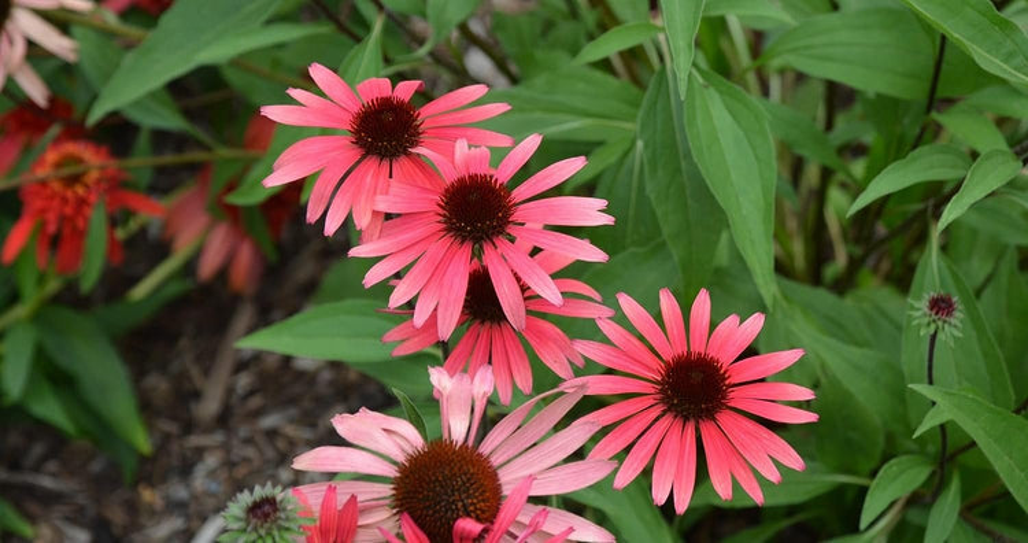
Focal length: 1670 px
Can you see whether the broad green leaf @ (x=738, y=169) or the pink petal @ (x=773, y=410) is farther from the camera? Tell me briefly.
The broad green leaf is the more distant one.
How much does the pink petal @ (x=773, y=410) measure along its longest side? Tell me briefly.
3.0 centimeters, roughly.
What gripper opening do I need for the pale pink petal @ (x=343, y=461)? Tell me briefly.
It measures about 0.8 centimeters.
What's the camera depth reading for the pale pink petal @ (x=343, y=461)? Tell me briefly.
Estimated at 55.7 centimeters.
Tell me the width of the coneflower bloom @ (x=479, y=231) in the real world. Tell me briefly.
Close to 8.8 centimeters.
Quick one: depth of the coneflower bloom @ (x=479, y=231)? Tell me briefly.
I'd say 57.3 centimeters.
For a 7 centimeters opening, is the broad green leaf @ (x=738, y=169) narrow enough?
Yep.
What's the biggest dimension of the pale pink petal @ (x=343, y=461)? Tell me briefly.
I make the pale pink petal @ (x=343, y=461) about 3.4 centimeters.
